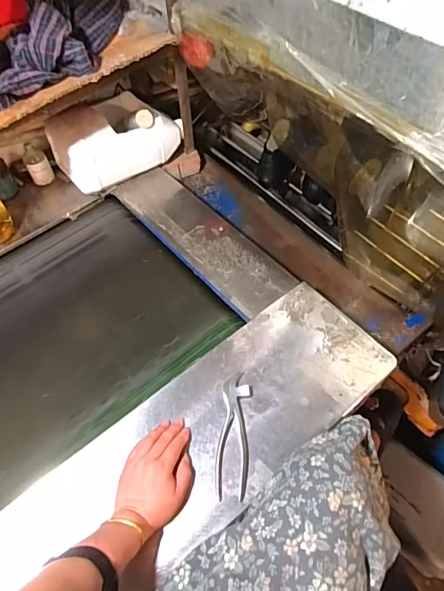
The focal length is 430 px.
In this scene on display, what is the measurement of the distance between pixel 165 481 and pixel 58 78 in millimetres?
689

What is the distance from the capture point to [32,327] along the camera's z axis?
81.8 cm

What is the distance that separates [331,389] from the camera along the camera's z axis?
695mm

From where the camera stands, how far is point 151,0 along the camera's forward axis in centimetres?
85.5

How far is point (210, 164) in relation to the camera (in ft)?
3.673

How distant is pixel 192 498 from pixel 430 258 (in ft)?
2.352

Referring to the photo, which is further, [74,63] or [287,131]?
[287,131]

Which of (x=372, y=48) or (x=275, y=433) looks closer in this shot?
(x=372, y=48)

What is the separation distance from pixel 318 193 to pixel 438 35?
0.547 m

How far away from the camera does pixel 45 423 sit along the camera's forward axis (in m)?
0.721

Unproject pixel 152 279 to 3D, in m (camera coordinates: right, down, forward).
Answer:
(-0.137, -0.032, 0.844)

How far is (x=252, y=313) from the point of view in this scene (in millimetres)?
780

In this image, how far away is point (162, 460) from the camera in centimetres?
60.5

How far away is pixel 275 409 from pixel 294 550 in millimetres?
219

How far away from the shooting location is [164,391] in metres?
0.696

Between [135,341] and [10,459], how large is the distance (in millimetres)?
274

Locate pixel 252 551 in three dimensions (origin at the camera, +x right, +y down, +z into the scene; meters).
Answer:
(0.036, 0.307, 0.514)

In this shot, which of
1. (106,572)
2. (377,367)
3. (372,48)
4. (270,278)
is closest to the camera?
(106,572)

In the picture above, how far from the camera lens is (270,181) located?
1.079 m

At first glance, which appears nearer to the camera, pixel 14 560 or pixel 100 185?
pixel 14 560

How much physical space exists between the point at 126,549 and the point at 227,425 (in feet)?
0.730

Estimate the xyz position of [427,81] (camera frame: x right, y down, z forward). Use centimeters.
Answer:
(25.0, -26.0, 52.2)

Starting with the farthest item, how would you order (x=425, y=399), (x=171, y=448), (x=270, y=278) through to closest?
(x=425, y=399) > (x=270, y=278) > (x=171, y=448)
